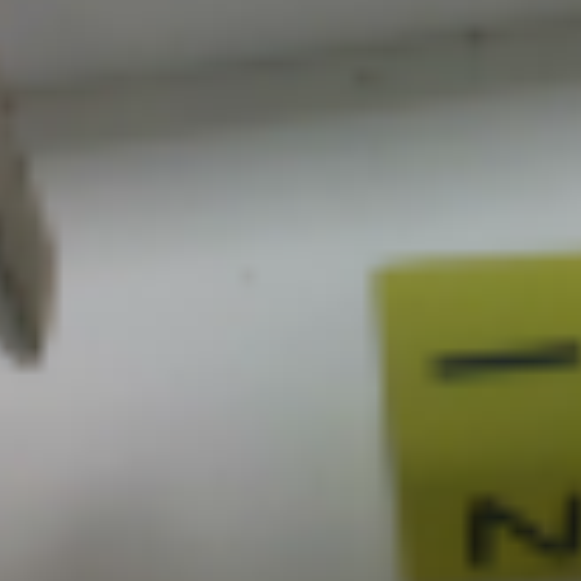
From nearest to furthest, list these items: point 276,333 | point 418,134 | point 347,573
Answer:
point 347,573
point 276,333
point 418,134

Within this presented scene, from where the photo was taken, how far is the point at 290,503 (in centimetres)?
22.6

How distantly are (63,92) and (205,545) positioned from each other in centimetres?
9.6

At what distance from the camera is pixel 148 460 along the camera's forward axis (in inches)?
9.15

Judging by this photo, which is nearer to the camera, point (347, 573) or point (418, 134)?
point (347, 573)

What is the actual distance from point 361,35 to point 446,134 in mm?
26

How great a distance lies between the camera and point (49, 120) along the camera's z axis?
274mm

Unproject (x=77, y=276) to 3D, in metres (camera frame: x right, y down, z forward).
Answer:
(-0.035, -0.002, 0.254)

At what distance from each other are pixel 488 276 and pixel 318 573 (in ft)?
0.168

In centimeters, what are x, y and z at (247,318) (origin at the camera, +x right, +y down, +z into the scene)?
(-0.7, 0.5, 24.6)

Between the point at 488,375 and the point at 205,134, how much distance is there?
9.2 cm

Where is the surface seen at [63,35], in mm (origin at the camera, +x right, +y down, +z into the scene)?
(-40, -45, 266)

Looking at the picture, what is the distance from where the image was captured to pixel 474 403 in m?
0.194

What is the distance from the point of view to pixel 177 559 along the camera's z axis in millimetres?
223

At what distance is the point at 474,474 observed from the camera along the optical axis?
0.623 feet

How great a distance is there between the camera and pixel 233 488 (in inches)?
8.99

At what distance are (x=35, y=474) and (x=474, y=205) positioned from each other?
0.278 feet

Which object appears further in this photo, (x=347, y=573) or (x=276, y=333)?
(x=276, y=333)

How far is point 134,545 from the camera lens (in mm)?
225

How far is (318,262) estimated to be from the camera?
0.251 m

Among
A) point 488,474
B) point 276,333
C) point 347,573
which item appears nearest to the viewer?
point 488,474

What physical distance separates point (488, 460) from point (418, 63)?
0.106m

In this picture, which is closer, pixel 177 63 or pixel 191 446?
pixel 191 446
